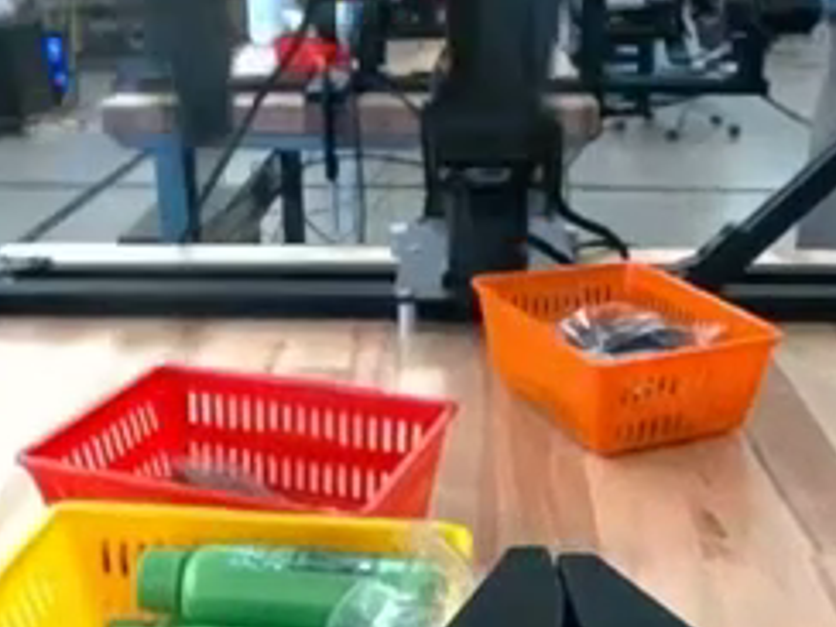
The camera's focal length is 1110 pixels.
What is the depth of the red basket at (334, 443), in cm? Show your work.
Physical size ≈ 18.9 cm
Opposite edges: (57, 432), (440, 449)
Size in pixels = √((440 − 57)² + (449 − 432)²) = 383 px
Distance = focal length × physical size / size in pixels = 1110 × 18.9 / 383 = 54.8 cm
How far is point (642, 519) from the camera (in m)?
0.59
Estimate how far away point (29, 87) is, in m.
4.30
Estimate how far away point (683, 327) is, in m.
0.73
